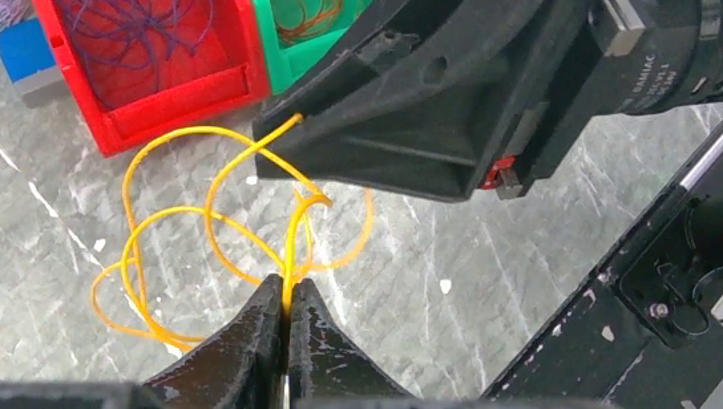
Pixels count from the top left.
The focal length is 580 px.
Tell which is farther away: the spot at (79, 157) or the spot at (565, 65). spot at (79, 157)
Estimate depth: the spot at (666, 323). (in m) 0.453
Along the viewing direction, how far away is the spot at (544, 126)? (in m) 0.190
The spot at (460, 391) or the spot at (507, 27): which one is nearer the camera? spot at (507, 27)
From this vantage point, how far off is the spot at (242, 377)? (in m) 0.079
